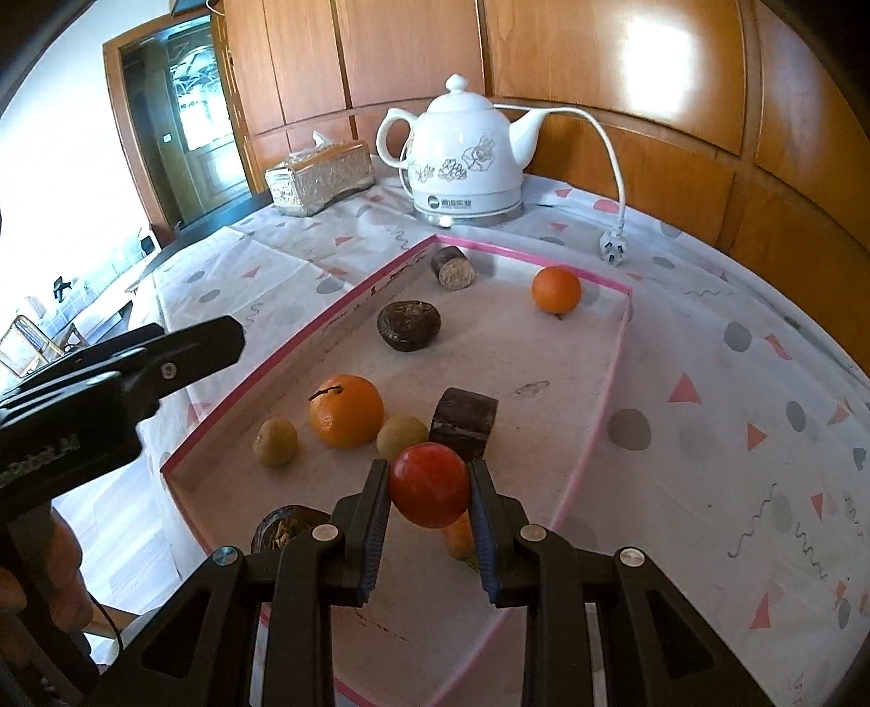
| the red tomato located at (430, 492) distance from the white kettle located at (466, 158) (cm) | 36 |
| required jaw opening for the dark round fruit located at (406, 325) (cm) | 4 |
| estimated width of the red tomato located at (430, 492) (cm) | 3 |
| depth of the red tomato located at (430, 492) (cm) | 10 |
